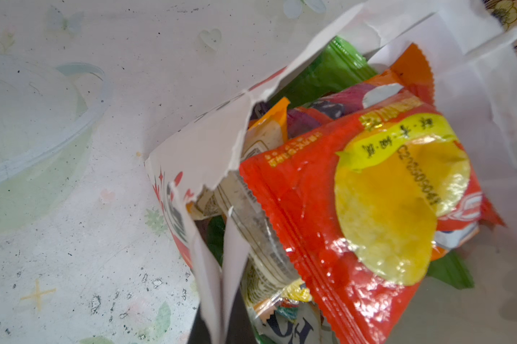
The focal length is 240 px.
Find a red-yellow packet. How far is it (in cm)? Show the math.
Position in the image: (354, 190)
Opposite edges: (295, 267), (469, 166)
Size in pixels = √((469 - 295)² + (267 - 166)²) = 201 px
Actual size ≈ 7.8 cm
Depth = focal length · actual size / size in pixels = 240 · 7.8 / 201 = 9.3 cm
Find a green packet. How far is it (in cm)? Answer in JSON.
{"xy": [340, 68], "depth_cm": 16.6}
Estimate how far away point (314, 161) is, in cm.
9.6
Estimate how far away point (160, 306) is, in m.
0.296
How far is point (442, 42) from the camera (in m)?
0.134
